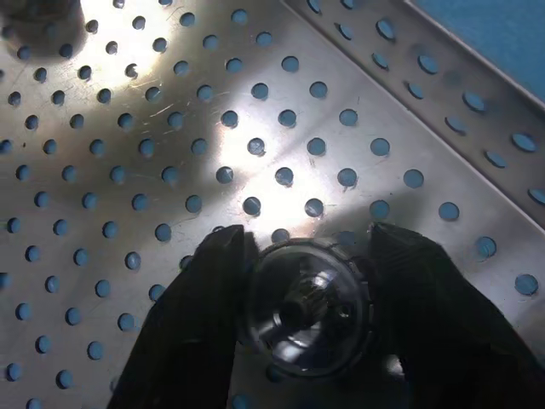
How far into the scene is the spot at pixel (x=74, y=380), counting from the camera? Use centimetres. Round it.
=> I'd say 11 cm.
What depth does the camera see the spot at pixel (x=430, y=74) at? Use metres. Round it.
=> It's 0.11 m away.
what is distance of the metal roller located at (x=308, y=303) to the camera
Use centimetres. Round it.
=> The metal roller located at (x=308, y=303) sits about 9 cm away.
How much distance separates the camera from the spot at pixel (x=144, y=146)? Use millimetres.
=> Somewhere near 123 mm.
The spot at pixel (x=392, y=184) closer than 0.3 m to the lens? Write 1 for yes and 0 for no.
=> 1
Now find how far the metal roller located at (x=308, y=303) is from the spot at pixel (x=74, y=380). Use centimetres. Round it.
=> The distance is about 9 cm.
